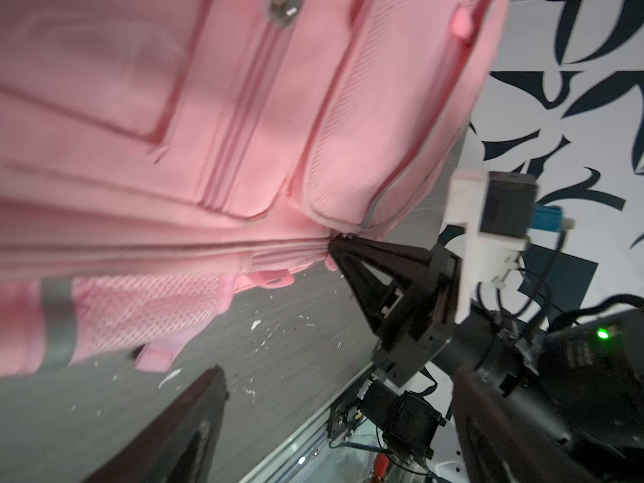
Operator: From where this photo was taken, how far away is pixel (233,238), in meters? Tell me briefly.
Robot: The depth of pixel (233,238) is 0.145 m.
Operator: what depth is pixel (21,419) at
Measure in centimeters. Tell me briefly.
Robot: The estimated depth of pixel (21,419) from the camera is 15.3 cm.
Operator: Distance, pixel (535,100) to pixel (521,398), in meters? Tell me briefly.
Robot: The Euclidean distance from pixel (535,100) to pixel (521,398) measures 0.616 m.
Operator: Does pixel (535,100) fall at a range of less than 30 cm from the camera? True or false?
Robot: False
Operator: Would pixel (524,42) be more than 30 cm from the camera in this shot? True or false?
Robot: True
